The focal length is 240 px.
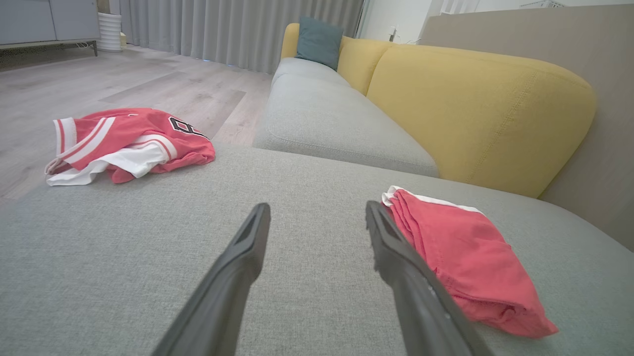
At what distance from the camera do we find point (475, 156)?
0.689m

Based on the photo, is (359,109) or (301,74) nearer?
(359,109)

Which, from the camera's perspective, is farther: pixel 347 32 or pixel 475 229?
pixel 347 32

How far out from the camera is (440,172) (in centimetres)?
80.1

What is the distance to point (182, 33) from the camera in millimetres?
3148

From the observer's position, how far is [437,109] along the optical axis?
86.6cm

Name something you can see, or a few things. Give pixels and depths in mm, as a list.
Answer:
- jersey [129, 143]: 328 mm
- folded red garment [466, 256]: 254 mm

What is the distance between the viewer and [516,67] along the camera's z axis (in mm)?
621

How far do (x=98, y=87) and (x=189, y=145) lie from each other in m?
1.877

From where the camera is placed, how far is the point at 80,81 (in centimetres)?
159.1

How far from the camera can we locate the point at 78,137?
0.309 m

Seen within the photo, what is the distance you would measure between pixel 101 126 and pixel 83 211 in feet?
0.466

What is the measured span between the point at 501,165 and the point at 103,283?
861 millimetres

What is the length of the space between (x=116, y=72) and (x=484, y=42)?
8.525 ft

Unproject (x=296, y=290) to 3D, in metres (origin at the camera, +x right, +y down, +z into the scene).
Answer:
(-0.018, 0.093, 0.220)

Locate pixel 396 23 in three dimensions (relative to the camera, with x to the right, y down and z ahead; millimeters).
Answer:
(702, -1465, 2100)

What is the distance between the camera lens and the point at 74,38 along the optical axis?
1.943m

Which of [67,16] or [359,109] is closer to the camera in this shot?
[359,109]
